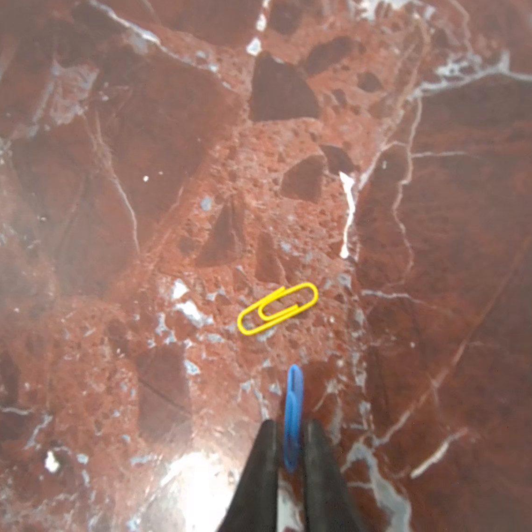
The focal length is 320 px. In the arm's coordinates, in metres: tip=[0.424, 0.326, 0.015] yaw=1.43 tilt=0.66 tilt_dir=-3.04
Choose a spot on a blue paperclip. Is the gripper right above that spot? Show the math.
Blue paperclip: pixel (294, 403)
Going straight down, the gripper lands at: (292, 430)
Gap right in the image ~ 0.000 m
Gap up in the image ~ 0.007 m
Image right, in the arm's axes = (cos(yaw), sin(yaw)) = (cos(1.43), sin(1.43)) = (0.140, 0.990)
Image up, in the arm's axes = (-sin(yaw), cos(yaw)) = (-0.990, 0.140)
Move = gap right * image right + gap up * image up = 0.000 * (0.140, 0.990) + 0.007 * (-0.990, 0.140) = (-0.007, 0.001) m
New position = tip + move = (0.424, 0.326) + (-0.007, 0.001) = (0.417, 0.327) m
Distance to move = sqrt((-0.007)**2 + 0.001**2) = 0.007 m
Lined up (within 0.02 m)? 0.007 < 0.02, so yes
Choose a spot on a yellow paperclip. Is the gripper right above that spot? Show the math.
Yellow paperclip: pixel (277, 309)
Going straight down, the gripper lands at: (292, 430)
Gap right in the image ~ -0.006 m
Gap up in the image ~ 0.035 m
Image right, in the arm's axes = (cos(yaw), sin(yaw)) = (cos(1.43), sin(1.43)) = (0.140, 0.990)
Image up, in the arm's axes = (-sin(yaw), cos(yaw)) = (-0.990, 0.140)
Move = gap right * image right + gap up * image up = -0.006 * (0.140, 0.990) + 0.035 * (-0.990, 0.140) = (-0.035, -0.001) m
New position = tip + move = (0.424, 0.326) + (-0.035, -0.001) = (0.389, 0.325) m
Distance to move = sqrt((-0.035)**2 + (-0.001)**2) = 0.035 m
Lined up (within 0.02 m)? 0.035 >= 0.02, so no
